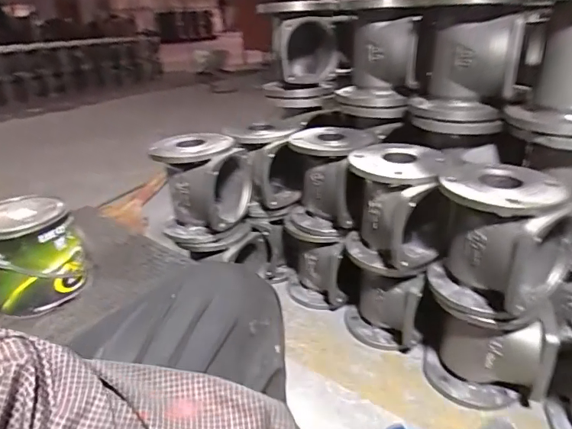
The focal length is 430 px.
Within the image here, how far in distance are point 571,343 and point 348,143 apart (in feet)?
1.92

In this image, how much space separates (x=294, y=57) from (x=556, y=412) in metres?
0.97

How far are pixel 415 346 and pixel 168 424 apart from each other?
0.71 meters

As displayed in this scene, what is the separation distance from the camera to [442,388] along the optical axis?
0.80 m

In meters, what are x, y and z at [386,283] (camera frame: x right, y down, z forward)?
(0.198, 0.137, 0.850)

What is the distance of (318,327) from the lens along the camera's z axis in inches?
38.25

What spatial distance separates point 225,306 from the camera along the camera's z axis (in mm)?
352

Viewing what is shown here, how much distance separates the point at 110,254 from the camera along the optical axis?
91.3 cm

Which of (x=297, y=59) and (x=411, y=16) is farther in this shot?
(x=297, y=59)

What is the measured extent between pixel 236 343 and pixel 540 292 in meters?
0.54

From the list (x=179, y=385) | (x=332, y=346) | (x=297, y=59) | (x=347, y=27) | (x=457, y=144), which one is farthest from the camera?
(x=297, y=59)

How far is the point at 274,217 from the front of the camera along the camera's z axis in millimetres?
1037

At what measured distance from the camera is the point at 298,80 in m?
1.12

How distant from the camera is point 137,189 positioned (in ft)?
5.65

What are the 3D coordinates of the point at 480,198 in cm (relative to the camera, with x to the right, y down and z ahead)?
(27.6, -2.3, 60.4)

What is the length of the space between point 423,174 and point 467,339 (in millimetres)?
302

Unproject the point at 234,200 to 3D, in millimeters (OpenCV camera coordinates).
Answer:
(-121, -34, 1034)

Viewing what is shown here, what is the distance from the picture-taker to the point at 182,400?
0.935ft

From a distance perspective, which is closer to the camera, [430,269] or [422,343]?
[430,269]

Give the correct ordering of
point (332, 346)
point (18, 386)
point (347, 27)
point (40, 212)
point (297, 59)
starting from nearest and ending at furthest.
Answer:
point (18, 386) → point (40, 212) → point (332, 346) → point (347, 27) → point (297, 59)

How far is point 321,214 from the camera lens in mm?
961

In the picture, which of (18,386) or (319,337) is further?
(319,337)
